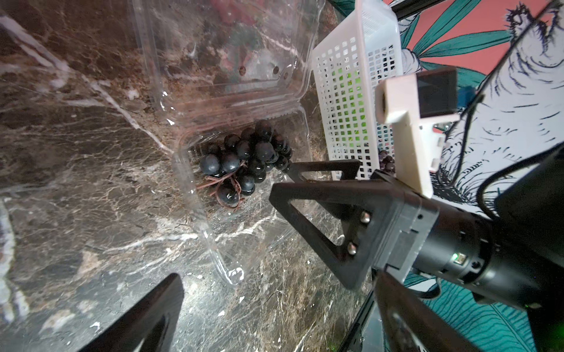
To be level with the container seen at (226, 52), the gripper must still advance 20cm.
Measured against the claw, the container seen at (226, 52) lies left.
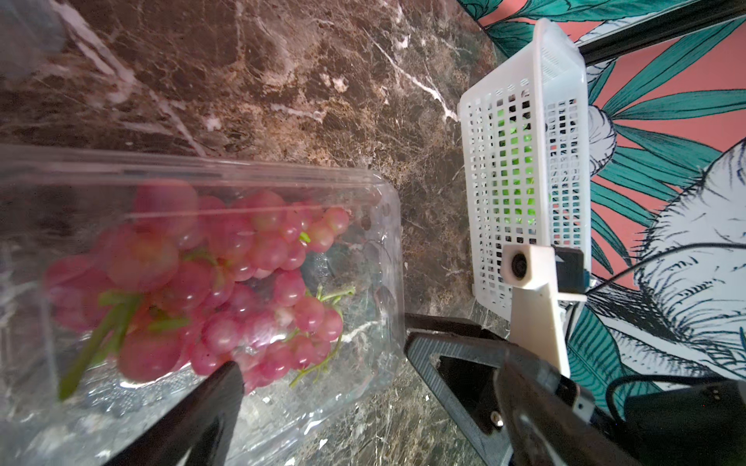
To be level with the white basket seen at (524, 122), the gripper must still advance 23cm.
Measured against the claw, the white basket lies right.
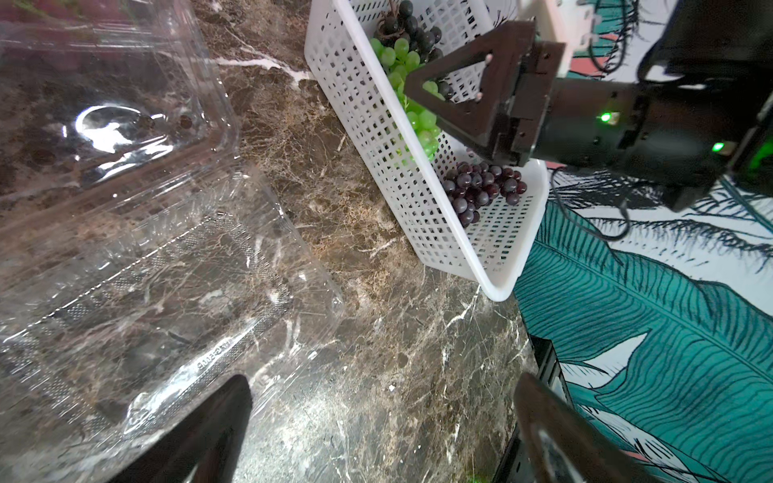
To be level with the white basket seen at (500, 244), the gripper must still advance 24cm.
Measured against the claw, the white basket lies right.
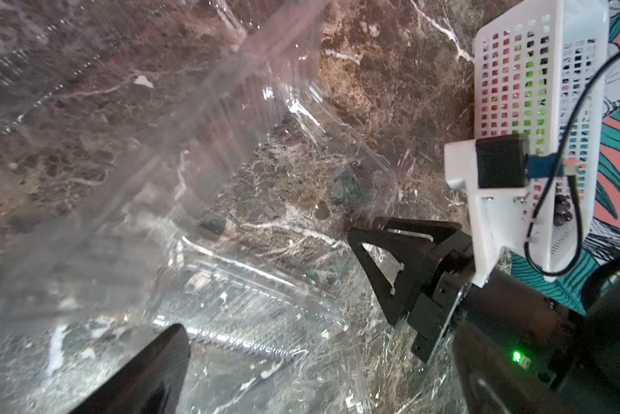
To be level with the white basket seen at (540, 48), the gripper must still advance 27cm.
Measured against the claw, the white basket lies right.
